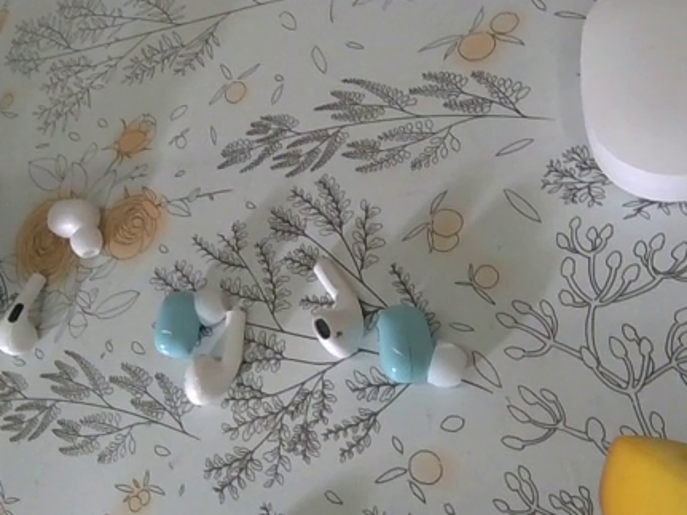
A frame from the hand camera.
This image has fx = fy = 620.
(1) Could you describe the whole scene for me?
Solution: Several small earbuds, some white and some light blue with white tips, are scattered over a pale surface printed with line-drawn leaves, branches and orange flowers. A smooth white rounded object is partly visible at the upper right. Part of a yellow object shows at the lower right corner.
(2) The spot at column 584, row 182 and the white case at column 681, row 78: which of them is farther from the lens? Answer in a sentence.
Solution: Of the spot at column 584, row 182 and the white case at column 681, row 78, the more distant from the viewpoint is the spot at column 584, row 182.
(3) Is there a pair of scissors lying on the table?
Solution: No, there are no scissors.
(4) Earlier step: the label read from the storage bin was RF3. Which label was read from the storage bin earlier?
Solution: RF3
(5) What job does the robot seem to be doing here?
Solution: Probably sorting or pairing small earbuds.
